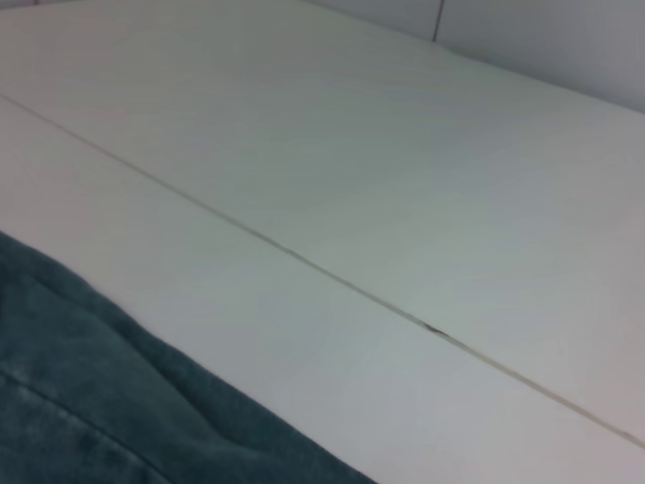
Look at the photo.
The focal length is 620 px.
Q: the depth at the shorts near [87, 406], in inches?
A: 11.2 inches
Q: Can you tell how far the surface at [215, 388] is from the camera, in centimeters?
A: 31.0 centimeters
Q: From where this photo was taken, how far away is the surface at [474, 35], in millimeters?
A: 888 millimeters
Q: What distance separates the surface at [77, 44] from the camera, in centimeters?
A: 74.0 centimeters
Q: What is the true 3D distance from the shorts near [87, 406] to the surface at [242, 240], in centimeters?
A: 17.4 centimeters
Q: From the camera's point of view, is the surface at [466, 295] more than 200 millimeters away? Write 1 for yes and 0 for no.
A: 1
